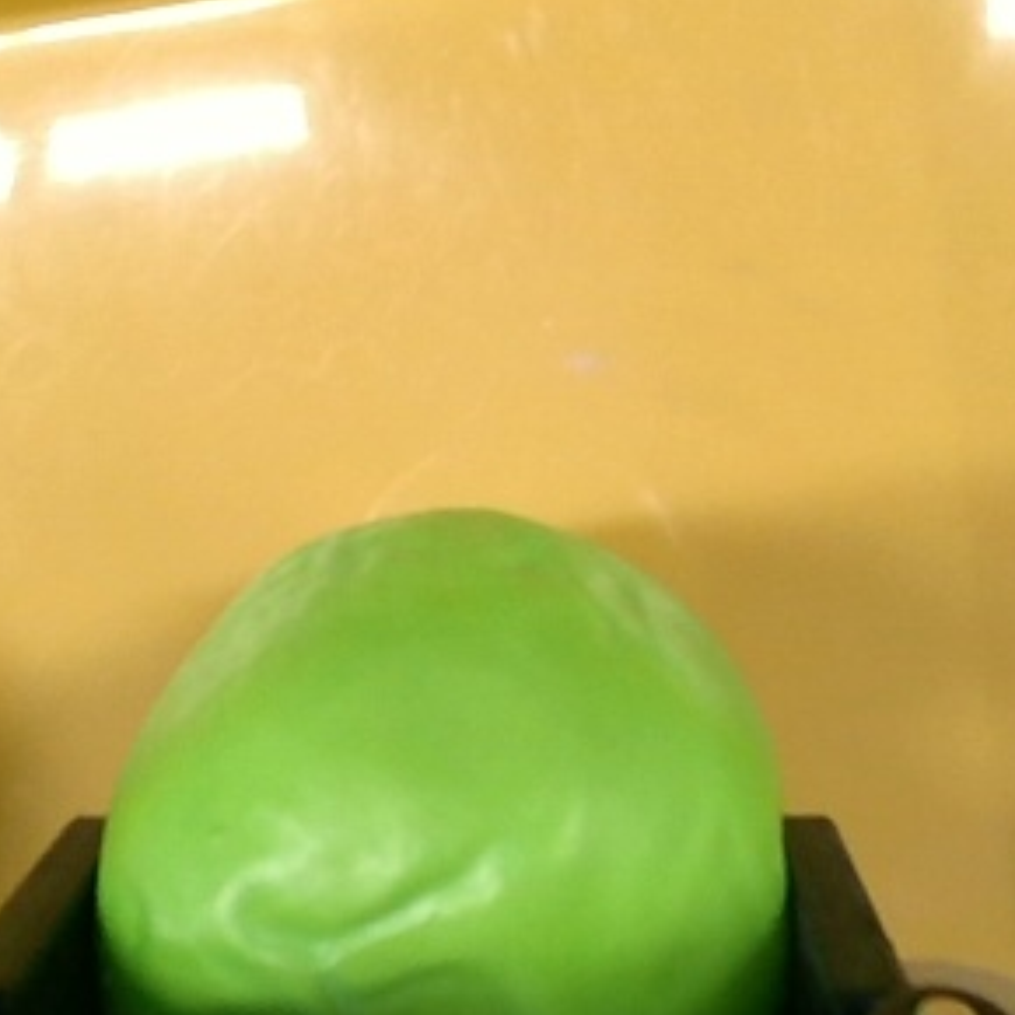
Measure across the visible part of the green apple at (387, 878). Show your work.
Physical size ≈ 7.0 cm
Opposite edges: (103, 878), (782, 878)
Apparent size = 782 − 103 = 679 px
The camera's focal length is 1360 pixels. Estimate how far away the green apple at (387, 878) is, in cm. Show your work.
Distance = focal length × physical size / apparent size = 1360 × 7.0 / 679 = 14.0 cm
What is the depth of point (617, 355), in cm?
20.1
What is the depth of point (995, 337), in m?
0.198
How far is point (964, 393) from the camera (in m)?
0.199
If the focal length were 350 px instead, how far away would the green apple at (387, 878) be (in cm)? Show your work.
Distance = focal length × physical size / apparent size = 350 × 7.0 / 679 = 3.6 cm
